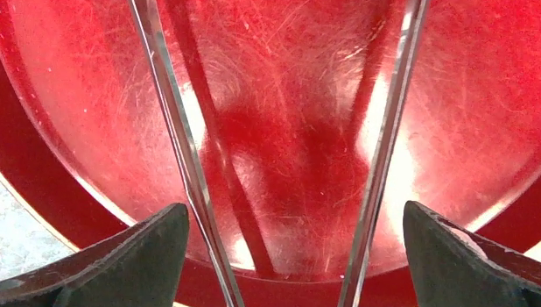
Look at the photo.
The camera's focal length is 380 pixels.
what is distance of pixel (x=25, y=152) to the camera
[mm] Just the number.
169
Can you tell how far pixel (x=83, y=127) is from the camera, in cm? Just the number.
17.8
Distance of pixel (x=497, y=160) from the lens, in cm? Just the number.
17.4
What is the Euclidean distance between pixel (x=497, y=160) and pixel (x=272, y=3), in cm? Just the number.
12.8
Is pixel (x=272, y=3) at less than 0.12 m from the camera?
nope
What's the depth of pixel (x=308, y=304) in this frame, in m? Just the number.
0.176
